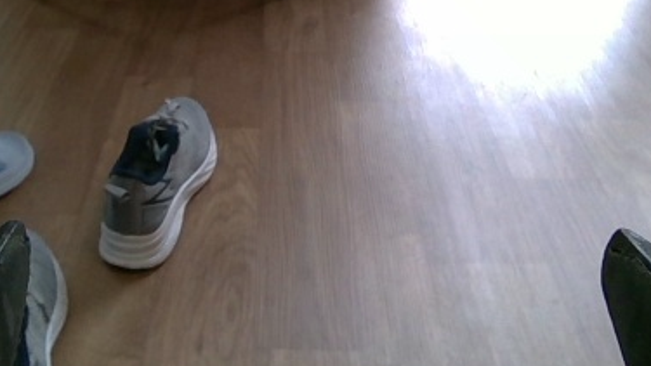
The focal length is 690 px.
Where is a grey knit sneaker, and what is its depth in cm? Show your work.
Pixel: (169, 156)
Edges: (114, 163), (187, 200)
Size in the image = sqrt((187 - 114)^2 + (200 - 163)^2) = 82 px
Physical size: about 9.0 cm
Depth = focal length * physical size / size in the image = 690 * 9.0 / 82 = 75.7 cm
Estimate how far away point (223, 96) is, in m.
0.995
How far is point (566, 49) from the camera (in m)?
1.126
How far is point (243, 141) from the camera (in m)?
0.910
